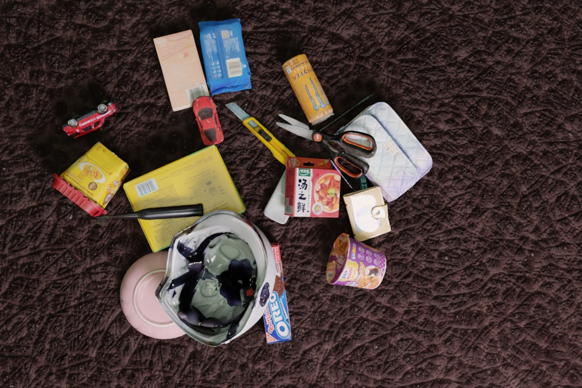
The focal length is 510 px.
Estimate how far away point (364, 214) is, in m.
1.087
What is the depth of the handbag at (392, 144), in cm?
109.3
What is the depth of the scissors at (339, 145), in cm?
107.8
